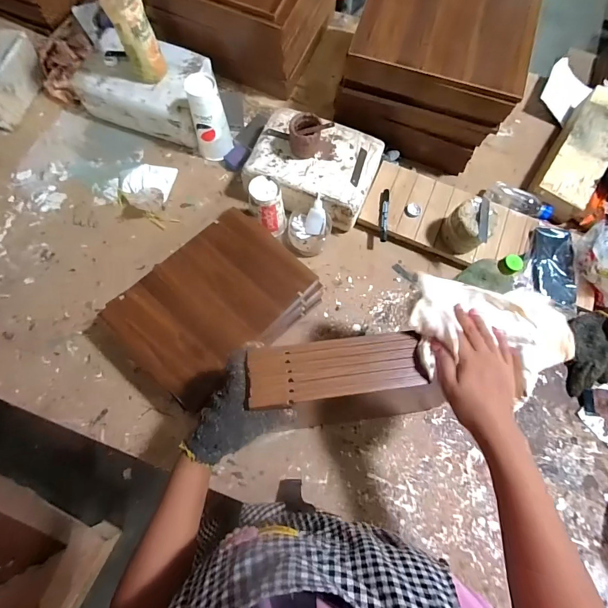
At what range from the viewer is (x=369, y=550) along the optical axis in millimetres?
322

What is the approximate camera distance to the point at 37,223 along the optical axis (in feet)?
2.383

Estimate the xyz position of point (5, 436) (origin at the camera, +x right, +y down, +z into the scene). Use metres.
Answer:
(-1.147, 0.508, 1.321)

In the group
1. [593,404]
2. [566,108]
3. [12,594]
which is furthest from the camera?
[12,594]

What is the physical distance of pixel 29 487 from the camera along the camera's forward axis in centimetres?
127.9

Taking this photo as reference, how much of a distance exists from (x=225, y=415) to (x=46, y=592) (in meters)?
1.301

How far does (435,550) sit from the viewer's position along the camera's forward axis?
577 mm

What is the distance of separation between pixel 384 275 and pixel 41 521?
1461mm

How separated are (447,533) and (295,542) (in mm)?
411

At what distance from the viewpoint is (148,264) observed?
0.723 m

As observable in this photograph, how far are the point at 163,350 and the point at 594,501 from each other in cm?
81.2

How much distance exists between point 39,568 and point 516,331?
150.3 cm

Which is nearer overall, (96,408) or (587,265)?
(96,408)

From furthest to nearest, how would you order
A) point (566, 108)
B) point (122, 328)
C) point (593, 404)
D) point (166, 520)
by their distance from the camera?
point (566, 108) → point (593, 404) → point (122, 328) → point (166, 520)

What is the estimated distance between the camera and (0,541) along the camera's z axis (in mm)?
973

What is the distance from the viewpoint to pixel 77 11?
35.47 inches

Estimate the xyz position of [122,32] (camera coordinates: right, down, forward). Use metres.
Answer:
(-0.341, -0.509, 0.645)

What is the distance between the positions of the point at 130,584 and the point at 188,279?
0.424 meters

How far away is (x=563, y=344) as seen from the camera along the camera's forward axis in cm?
47.9

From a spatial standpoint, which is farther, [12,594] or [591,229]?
[12,594]

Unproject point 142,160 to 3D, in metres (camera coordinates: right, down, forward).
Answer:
(-0.380, -0.337, 0.807)

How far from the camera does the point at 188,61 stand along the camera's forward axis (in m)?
0.781

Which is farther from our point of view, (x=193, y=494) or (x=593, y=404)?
(x=593, y=404)
